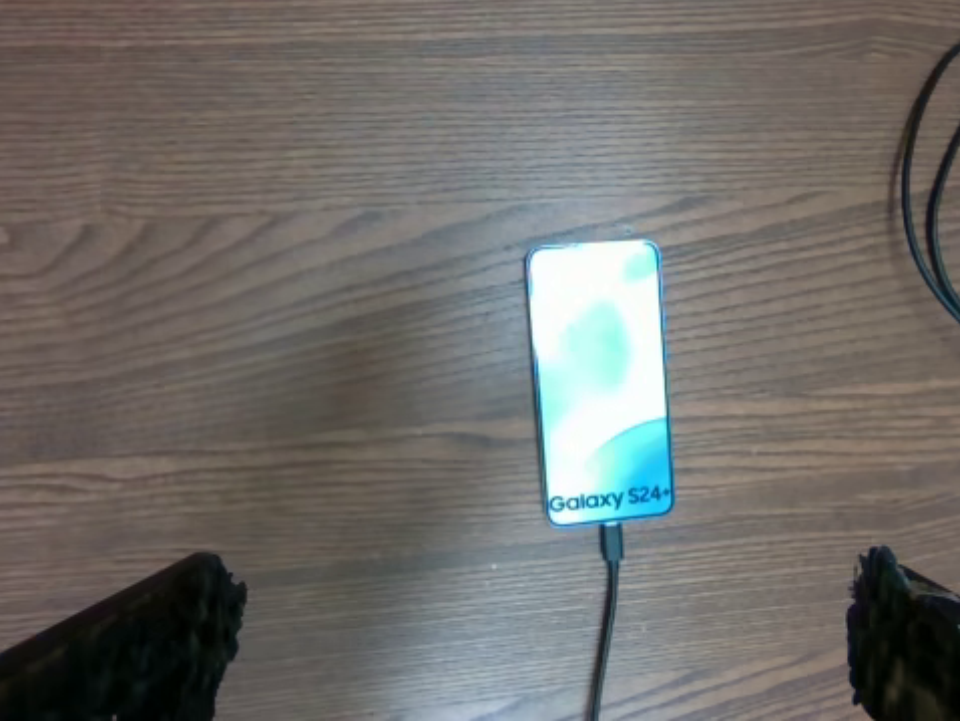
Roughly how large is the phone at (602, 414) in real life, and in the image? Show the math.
Real size: about 15.7 cm
Edge pixels: (591, 244), (610, 521)
Apparent size = sqrt((610 - 591)^2 + (521 - 244)^2) = 278 px
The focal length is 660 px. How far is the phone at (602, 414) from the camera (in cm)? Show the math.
Depth = focal length * real size / apparent size = 660 * 15.7 / 278 = 37.3 cm
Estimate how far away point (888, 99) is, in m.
0.395
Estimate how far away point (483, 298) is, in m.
0.366
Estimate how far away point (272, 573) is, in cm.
35.7
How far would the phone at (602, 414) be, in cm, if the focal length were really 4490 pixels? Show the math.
Depth = focal length * real size / apparent size = 4490 * 15.7 / 278 = 253.6 cm
